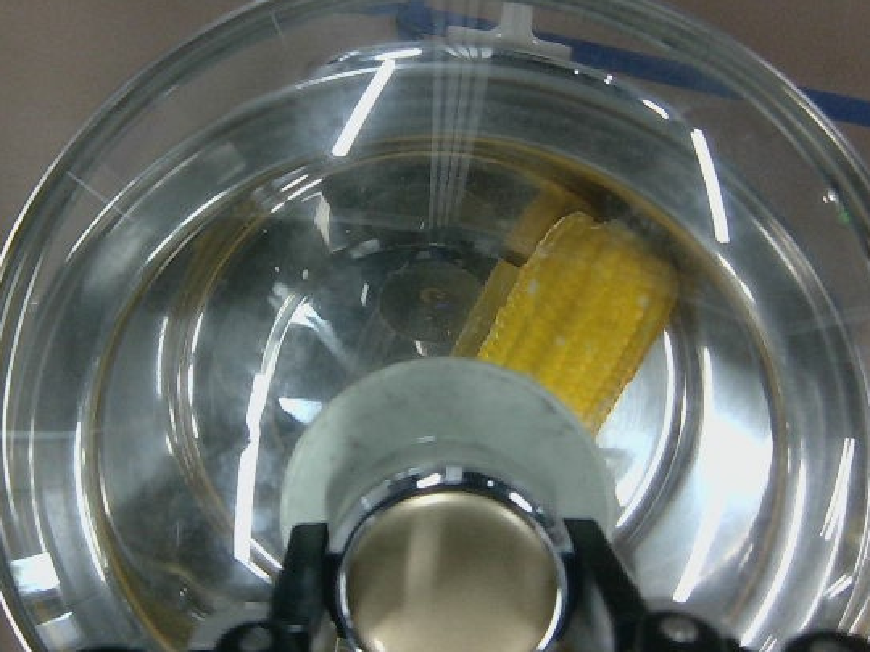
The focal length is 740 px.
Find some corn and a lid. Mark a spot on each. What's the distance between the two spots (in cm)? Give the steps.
Corn: pixel (590, 300), depth ≈ 23.4 cm
Lid: pixel (526, 171), depth ≈ 23.4 cm
Offset in the image plane ≈ 4.5 cm
Depth offset = 23.4 − 23.4 = 0.0 cm
Total distance = √(offset in the image plane² + depth offset²) = √(4.5² + 0.0²) = 4.5 cm
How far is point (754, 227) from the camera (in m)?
0.193
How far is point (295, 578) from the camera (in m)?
0.131
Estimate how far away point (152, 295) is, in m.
0.215
